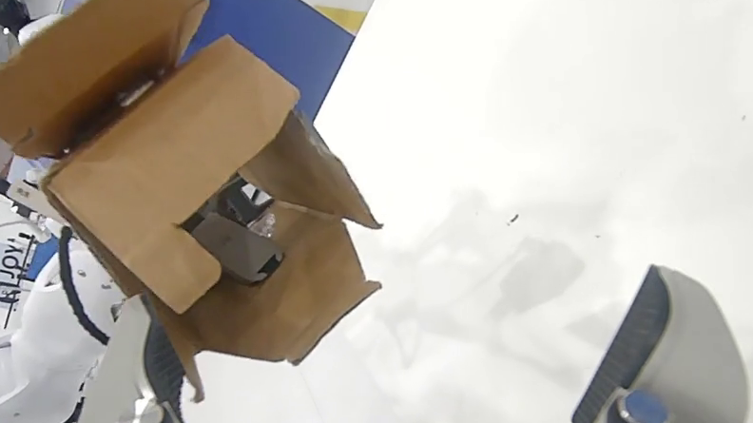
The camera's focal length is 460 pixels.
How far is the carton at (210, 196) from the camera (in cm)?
15.0
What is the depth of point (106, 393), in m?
0.092
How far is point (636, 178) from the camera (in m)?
0.314
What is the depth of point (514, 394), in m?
0.338
